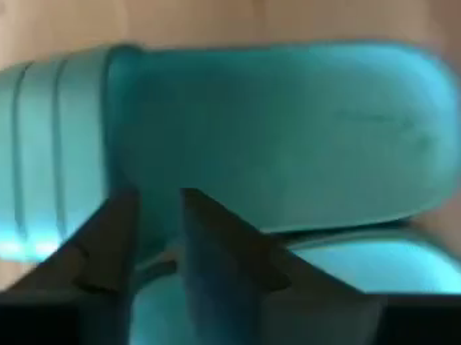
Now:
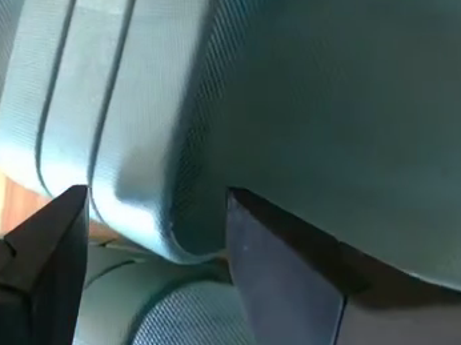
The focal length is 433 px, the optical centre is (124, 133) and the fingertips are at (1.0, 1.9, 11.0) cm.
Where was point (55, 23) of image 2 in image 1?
[7, 135]
